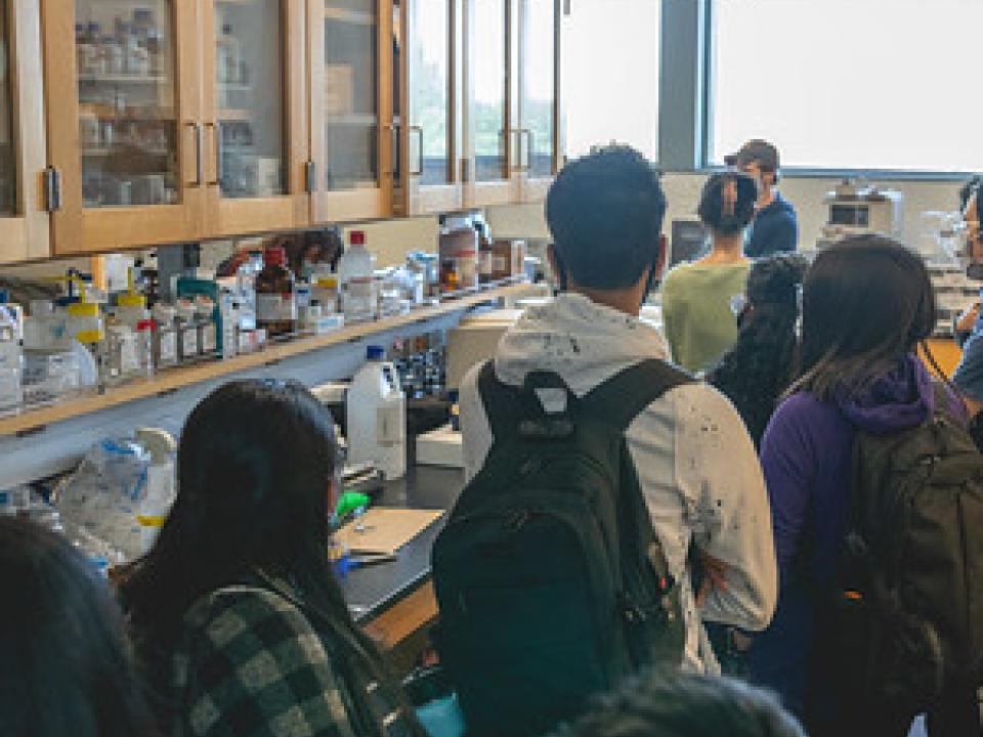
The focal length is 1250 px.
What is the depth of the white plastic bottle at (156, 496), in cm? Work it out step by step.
Edges: (141, 427), (145, 551)
True span: about 22.4 cm
Span in the image = sqrt((145 - 141)^2 + (551 - 427)^2) = 124 px
Depth = focal length * true span / span in the image = 1250 * 22.4 / 124 = 225.8 cm
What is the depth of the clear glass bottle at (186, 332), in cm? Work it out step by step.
Edges: (183, 300), (183, 362)
True span: about 11.5 cm
Span in the image = 362 - 300 = 62 px
Depth = focal length * true span / span in the image = 1250 * 11.5 / 62 = 231.9 cm
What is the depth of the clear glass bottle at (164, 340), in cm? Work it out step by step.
Edges: (163, 302), (166, 369)
True span: about 12.1 cm
Span in the image = sqrt((166 - 163)^2 + (369 - 302)^2) = 67 px
Depth = focal length * true span / span in the image = 1250 * 12.1 / 67 = 225.7 cm
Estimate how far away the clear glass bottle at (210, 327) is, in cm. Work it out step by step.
Edges: (207, 296), (213, 358)
True span: about 11.8 cm
Span in the image = sqrt((213 - 207)^2 + (358 - 296)^2) = 62 px
Depth = focal length * true span / span in the image = 1250 * 11.8 / 62 = 237.9 cm
